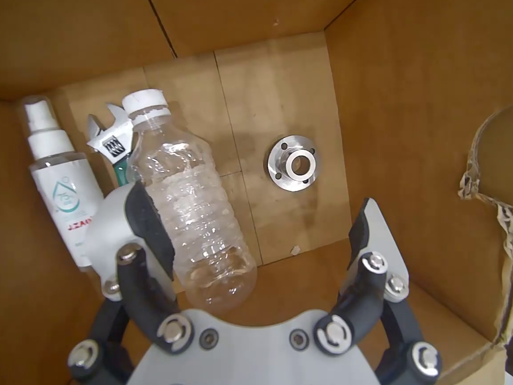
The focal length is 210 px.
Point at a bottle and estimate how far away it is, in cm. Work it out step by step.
Position in the image: (191, 209)
Opposite edges: (137, 91), (236, 305)
Apparent span = √((236 - 137)² + (305 - 91)²) = 236 px
Physical span ≈ 18.9 cm
Distance from the camera = focal length · physical span / apparent span = 210 · 18.9 / 236 = 16.8 cm
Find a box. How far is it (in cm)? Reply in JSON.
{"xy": [424, 85], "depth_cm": 12.5}
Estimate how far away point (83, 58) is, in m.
0.140
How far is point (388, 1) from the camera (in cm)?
12.7
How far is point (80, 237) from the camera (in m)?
0.160
